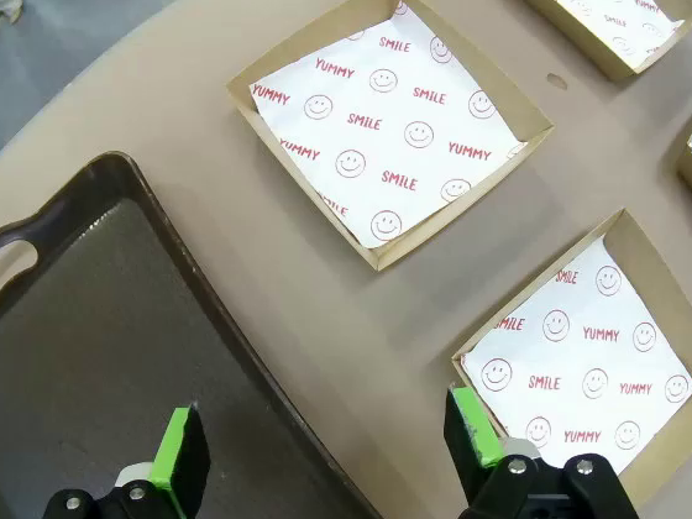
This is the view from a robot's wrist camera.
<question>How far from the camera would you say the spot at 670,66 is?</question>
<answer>27.0 centimeters</answer>
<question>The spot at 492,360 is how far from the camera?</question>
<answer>24.2 centimeters</answer>
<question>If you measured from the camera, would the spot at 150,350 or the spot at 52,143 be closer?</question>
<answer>the spot at 150,350</answer>
